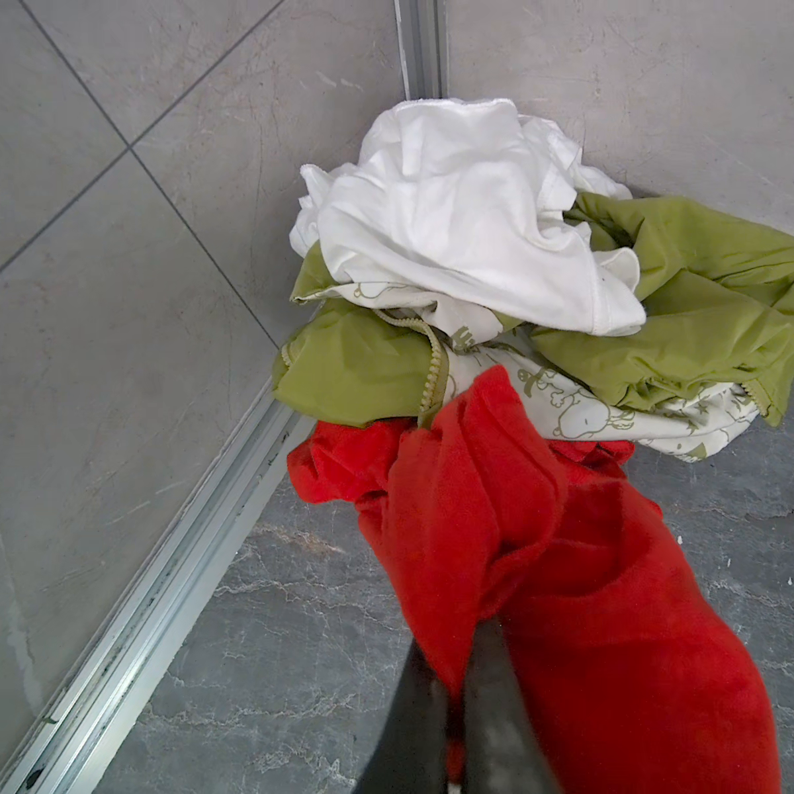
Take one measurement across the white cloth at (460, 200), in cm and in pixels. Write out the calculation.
Real size ≈ 14.4 cm
Edges: (452, 100), (473, 343)
Apparent size = √((473 - 452)² + (343 - 100)²) = 244 px
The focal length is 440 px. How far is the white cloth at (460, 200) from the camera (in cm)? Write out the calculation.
Depth = focal length × real size / apparent size = 440 × 14.4 / 244 = 26.0 cm
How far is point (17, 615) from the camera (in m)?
0.277
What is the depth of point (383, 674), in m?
0.284
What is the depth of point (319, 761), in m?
0.267
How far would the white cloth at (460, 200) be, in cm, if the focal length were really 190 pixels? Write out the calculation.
Depth = focal length × real size / apparent size = 190 × 14.4 / 244 = 11.2 cm
